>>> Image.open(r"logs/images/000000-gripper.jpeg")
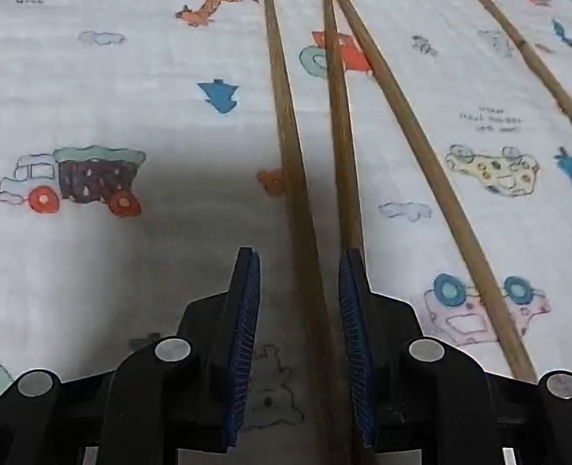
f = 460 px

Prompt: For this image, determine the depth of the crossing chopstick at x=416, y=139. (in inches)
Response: 7 in

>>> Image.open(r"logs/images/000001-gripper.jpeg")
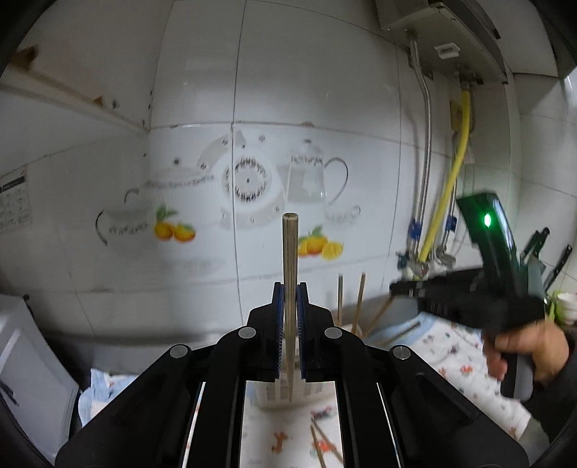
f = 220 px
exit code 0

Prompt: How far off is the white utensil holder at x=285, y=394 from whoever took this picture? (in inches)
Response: 12 in

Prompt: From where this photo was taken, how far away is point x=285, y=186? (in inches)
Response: 14 in

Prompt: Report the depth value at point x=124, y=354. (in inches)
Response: 11 in

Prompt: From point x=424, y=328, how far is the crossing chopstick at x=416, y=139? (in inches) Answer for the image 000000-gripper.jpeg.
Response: 3 in

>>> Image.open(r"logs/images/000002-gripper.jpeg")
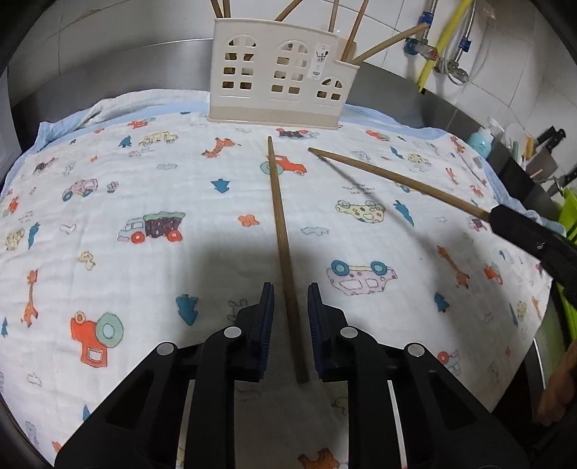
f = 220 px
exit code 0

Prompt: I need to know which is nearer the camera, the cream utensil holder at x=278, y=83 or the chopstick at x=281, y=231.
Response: the chopstick

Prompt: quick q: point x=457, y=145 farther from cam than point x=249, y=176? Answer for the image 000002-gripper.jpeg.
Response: yes

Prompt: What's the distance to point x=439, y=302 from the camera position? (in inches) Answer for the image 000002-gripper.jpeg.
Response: 6 in

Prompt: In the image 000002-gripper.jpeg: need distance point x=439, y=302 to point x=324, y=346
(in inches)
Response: 5 in

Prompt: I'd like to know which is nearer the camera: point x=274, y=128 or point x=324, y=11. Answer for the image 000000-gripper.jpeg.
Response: point x=274, y=128

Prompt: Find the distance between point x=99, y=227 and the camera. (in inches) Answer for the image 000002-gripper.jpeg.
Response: 5 in

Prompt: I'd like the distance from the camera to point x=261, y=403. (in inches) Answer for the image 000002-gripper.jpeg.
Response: 3 in

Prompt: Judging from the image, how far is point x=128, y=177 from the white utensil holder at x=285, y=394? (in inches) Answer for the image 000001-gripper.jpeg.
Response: 17 in

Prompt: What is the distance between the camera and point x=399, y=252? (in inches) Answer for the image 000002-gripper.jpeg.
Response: 7 in

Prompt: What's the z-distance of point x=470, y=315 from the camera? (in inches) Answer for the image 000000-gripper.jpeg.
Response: 6 in

